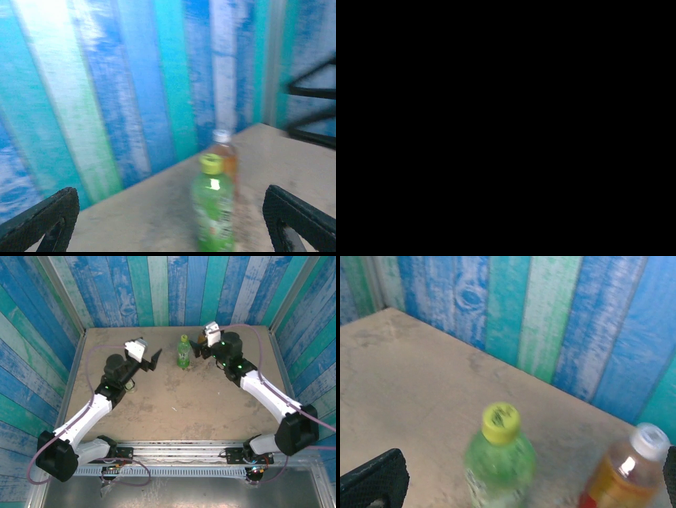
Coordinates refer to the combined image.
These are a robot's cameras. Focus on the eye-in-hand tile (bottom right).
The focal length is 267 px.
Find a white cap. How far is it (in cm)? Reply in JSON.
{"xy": [650, 440], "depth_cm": 25.5}
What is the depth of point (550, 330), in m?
0.531
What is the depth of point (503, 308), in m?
0.568
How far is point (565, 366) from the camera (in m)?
0.553
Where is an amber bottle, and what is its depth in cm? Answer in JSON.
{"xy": [618, 490], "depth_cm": 27.8}
